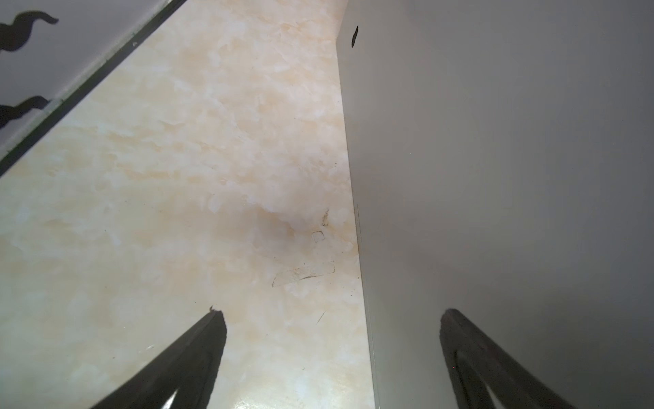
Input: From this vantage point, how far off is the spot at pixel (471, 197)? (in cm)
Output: 12 cm
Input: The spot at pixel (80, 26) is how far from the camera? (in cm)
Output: 28 cm
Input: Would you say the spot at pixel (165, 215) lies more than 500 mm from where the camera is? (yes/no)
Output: no
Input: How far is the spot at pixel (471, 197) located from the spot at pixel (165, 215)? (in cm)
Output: 26 cm
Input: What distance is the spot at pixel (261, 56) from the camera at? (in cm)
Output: 32 cm
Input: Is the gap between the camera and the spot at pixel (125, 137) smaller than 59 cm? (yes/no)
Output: yes
